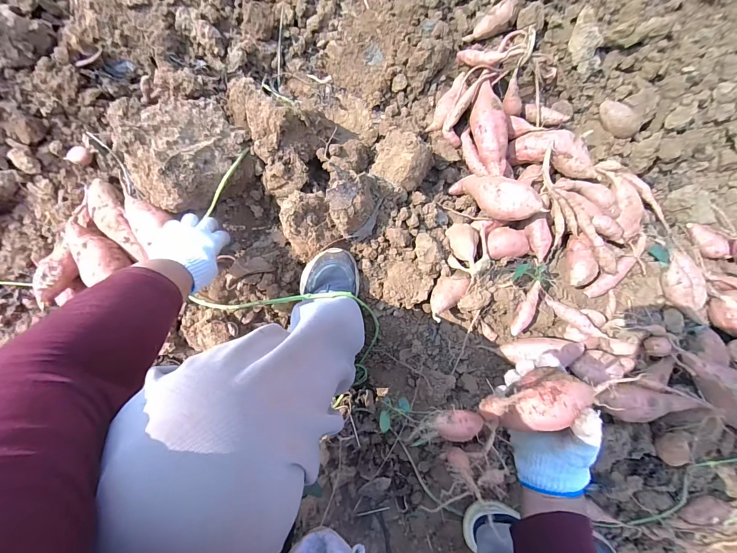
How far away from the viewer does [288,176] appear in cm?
59.0

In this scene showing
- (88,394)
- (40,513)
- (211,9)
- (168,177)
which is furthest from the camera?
(211,9)

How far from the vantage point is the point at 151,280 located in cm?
37.6

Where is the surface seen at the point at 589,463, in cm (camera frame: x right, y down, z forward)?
(24.3, 20.6, 36.6)

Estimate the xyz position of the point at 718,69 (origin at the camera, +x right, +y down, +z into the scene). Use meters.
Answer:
(0.777, -0.459, 0.735)

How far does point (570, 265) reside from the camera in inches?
26.26

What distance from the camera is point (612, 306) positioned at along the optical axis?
692 mm

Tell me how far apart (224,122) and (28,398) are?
51.2cm

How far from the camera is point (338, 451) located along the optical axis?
0.625m

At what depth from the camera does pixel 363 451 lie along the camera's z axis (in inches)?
24.95

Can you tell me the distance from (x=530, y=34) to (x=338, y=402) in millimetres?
808

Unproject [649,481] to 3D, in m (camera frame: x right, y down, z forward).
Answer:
(0.530, 0.385, 0.625)

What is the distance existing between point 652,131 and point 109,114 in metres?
1.148

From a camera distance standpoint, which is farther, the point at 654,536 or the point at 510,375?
the point at 654,536

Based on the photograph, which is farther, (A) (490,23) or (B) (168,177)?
(A) (490,23)

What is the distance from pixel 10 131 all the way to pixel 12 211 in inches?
5.61

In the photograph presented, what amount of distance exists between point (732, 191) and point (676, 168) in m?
0.143

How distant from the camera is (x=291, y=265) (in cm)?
61.7

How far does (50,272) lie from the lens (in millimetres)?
542

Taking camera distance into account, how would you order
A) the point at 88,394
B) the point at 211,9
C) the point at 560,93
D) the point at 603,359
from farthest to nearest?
1. the point at 560,93
2. the point at 211,9
3. the point at 603,359
4. the point at 88,394

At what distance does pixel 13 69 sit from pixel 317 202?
1.999 ft

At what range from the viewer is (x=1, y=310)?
1.956ft

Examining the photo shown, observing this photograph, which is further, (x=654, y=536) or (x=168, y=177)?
(x=654, y=536)
